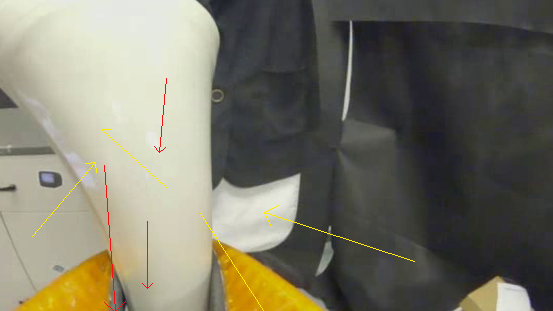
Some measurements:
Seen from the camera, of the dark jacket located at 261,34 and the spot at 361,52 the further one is the spot at 361,52.
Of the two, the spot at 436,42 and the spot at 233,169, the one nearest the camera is the spot at 233,169.
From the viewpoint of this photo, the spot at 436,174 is 997 mm away.
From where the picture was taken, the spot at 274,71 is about 591 mm away.
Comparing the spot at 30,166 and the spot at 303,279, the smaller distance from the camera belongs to the spot at 30,166.
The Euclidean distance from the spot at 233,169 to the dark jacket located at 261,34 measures 281 mm.
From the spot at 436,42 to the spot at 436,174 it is 452 mm.
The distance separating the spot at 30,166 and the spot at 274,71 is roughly 484 mm.
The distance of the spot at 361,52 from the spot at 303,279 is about 1161 mm.
